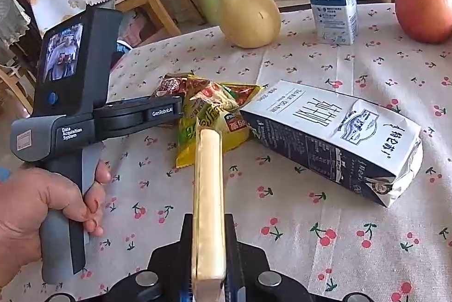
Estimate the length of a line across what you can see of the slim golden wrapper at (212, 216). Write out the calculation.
Actual span ≈ 1.0 cm
Endpoints: (193, 216), (225, 217)
Apparent span = √((225 − 193)² + (217 − 216)²) = 32 px
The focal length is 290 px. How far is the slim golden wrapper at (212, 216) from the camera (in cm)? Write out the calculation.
Depth = focal length × actual span ÷ apparent span = 290 × 1.0 ÷ 32 = 9.1 cm
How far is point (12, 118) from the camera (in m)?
2.306
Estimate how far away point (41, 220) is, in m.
0.174
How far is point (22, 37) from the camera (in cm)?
124.2
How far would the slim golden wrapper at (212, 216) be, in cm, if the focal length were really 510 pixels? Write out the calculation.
Depth = focal length × actual span ÷ apparent span = 510 × 1.0 ÷ 32 = 15.9 cm
